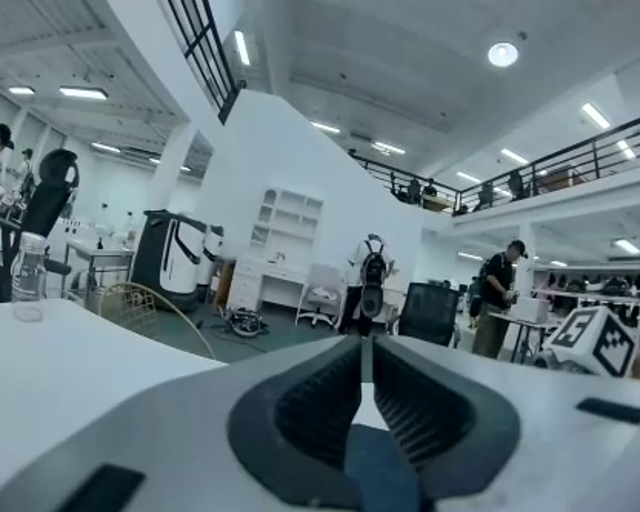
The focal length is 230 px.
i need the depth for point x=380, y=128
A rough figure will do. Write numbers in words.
seven hundred seven centimetres
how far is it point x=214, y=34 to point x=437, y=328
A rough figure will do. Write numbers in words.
four hundred sixty-five centimetres
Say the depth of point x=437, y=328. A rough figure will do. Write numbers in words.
one hundred eighty-six centimetres
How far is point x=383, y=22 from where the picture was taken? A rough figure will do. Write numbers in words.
three hundred twenty-five centimetres
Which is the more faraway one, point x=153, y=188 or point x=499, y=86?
point x=499, y=86
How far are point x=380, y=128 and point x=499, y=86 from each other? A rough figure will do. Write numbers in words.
four hundred fourteen centimetres
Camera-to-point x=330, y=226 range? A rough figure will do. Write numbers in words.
three hundred seventy-six centimetres
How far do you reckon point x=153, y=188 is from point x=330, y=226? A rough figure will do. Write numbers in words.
two hundred sixty-four centimetres
